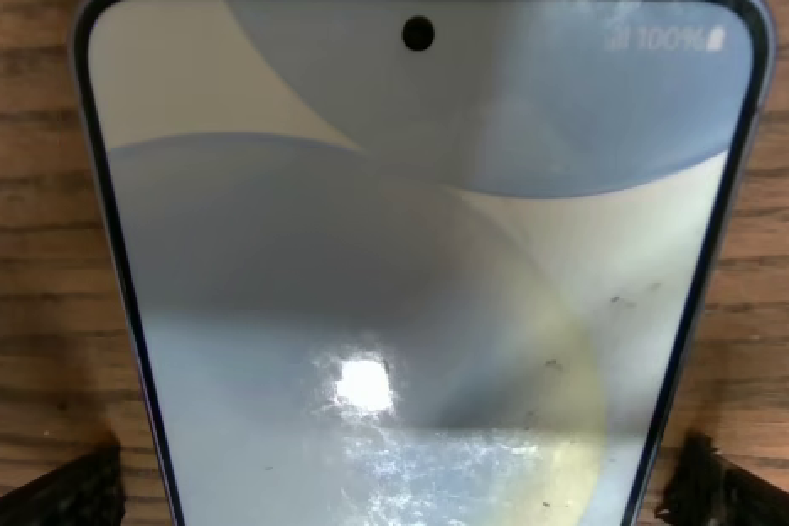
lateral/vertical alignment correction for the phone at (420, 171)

right: 0.6 centimeters and up: 5.6 centimeters

